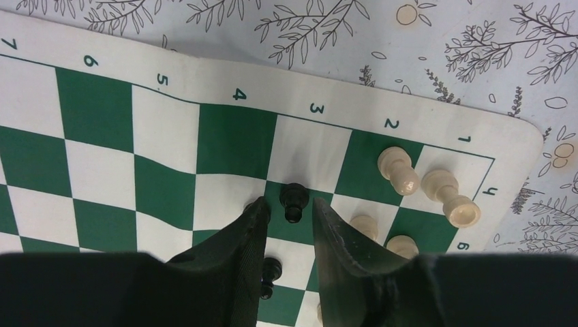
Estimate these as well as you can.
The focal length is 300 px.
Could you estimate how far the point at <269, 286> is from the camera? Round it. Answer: 17 cm.
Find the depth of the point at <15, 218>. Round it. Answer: 18 cm.
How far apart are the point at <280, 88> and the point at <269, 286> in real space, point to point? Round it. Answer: 11 cm.
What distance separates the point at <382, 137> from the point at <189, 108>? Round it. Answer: 9 cm.
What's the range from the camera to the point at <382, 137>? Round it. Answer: 15 cm.
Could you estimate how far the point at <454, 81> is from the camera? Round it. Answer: 13 cm.
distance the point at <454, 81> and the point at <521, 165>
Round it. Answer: 6 cm.
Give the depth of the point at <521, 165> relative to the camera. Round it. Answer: 15 cm.
